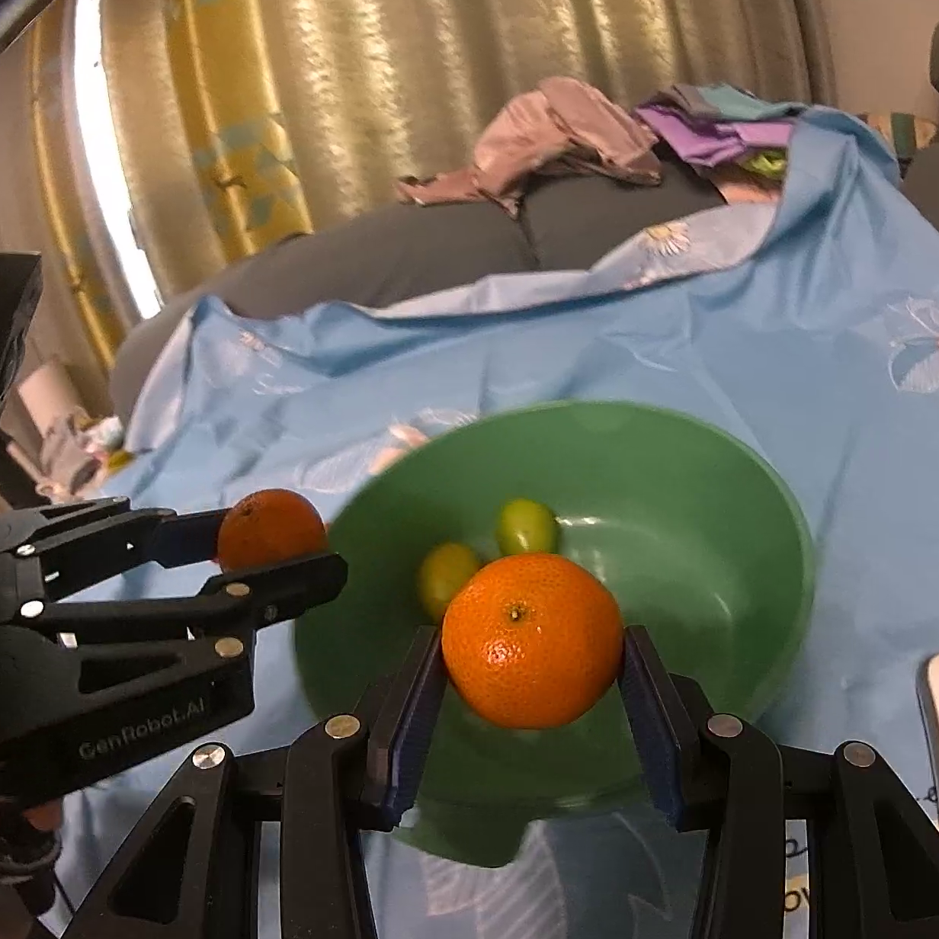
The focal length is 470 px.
A rope from the camera is just long enough to reach the yellow-green fruit seen at (449, 565). Would it reach the brighter orange round mandarin seen at (533, 627) too?
yes
If air were blown at the blue cloth seen at (830, 338) from the outside inward toward the photo's middle, which way would the blue cloth seen at (830, 338) be pushed, left or right?
left
